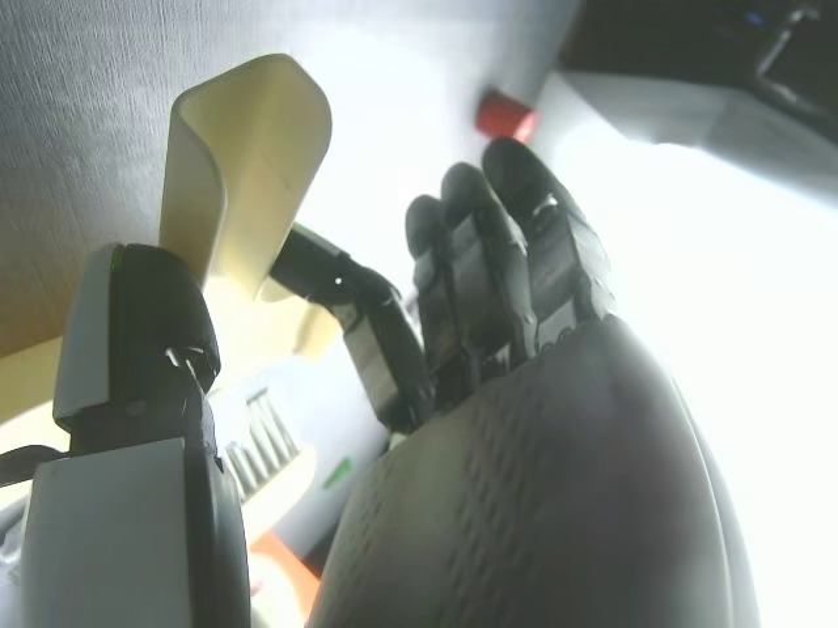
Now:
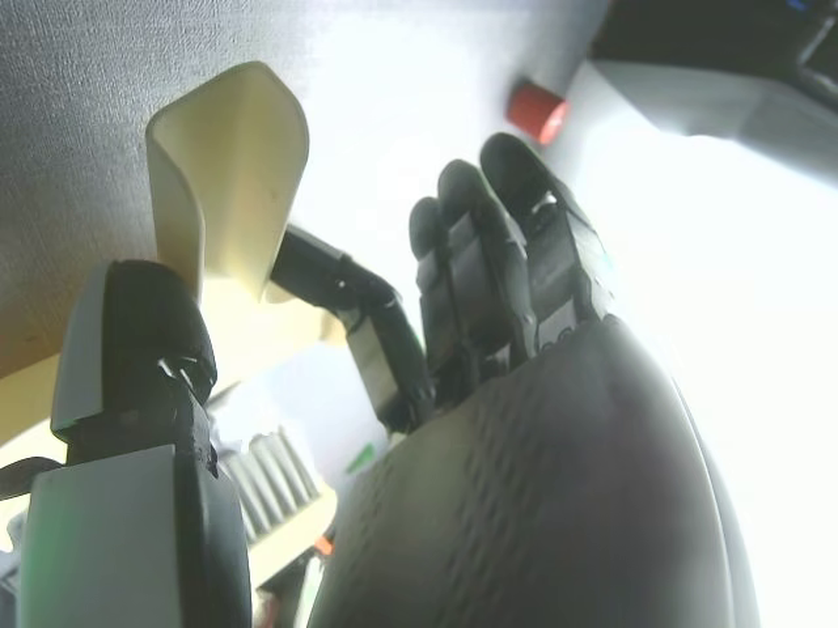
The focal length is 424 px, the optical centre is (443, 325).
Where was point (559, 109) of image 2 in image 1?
[528, 118]
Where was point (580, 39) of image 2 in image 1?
[547, 50]
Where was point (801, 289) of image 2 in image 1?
[769, 292]
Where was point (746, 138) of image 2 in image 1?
[712, 145]
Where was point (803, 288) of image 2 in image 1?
[770, 291]
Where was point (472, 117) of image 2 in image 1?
[441, 127]
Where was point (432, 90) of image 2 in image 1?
[400, 102]
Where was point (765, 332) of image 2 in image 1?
[736, 335]
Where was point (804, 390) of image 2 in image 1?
[775, 390]
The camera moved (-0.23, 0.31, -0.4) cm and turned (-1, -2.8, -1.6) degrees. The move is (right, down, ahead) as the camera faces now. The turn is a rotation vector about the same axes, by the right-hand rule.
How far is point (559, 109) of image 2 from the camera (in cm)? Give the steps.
Match in image 1: (528, 118)
Lens distortion: small
With the camera's turn undone = (528, 118) rotated by (1, 2.8, 1.6) degrees = (557, 109)
Parallax in x = 557 - 559 = -2 px, too small to triangulate
Depth ≈ 25.4 cm
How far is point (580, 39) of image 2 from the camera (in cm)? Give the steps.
Match in image 1: (547, 50)
Lens distortion: small
With the camera's turn undone = (547, 50) rotated by (1, 2.8, 1.6) degrees = (579, 39)
Parallax in x = 579 - 580 = -1 px, too small to triangulate
Depth ≈ 28.3 cm
